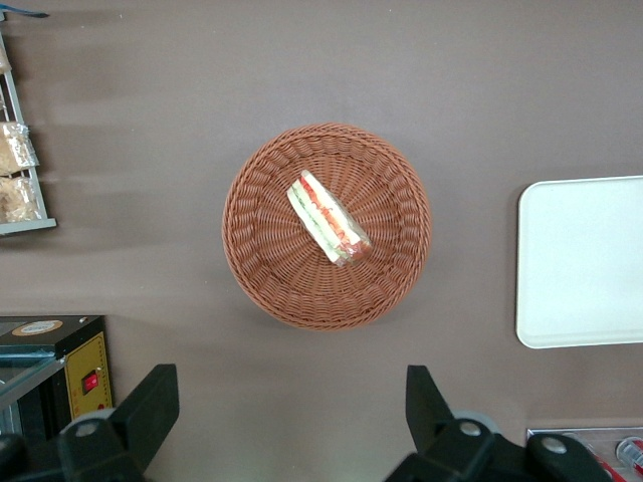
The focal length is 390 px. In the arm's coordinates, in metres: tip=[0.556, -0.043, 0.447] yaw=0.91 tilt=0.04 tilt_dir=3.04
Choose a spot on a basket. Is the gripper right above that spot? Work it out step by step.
Basket: at (279, 266)
Spot straight below the gripper: (320, 241)
Gap right in the image ≈ -0.064 m
Gap up in the image ≈ -0.037 m
Image right, in the arm's axes = (cos(yaw), sin(yaw)) = (cos(0.91), sin(0.91)) = (0.614, 0.790)
Image up, in the arm's axes = (-sin(yaw), cos(yaw)) = (-0.790, 0.614)
Move = gap right × image right + gap up × image up = -0.064 × (0.614, 0.790) + (-0.037) × (-0.790, 0.614) = (-0.010, -0.073) m
Goal = tip + move = (0.556, -0.043) + (-0.010, -0.073) = (0.546, -0.116) m
Length of the move = √((-0.010)² + (-0.073)²) = 0.074 m
Lined up (within 0.02 m)? 0.074 ≥ 0.02, so no
